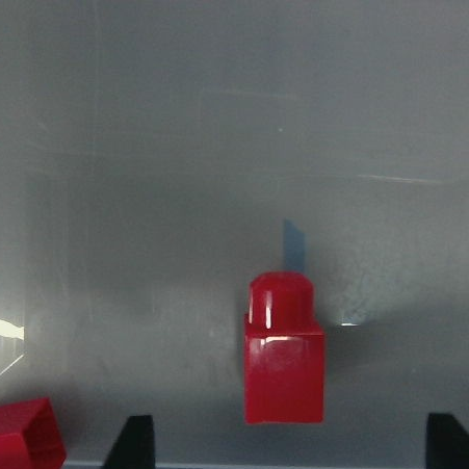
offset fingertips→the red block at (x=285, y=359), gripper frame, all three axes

Left by 0.1 centimeters, then up by 1.3 centimeters, then forward by 2.7 centimeters.

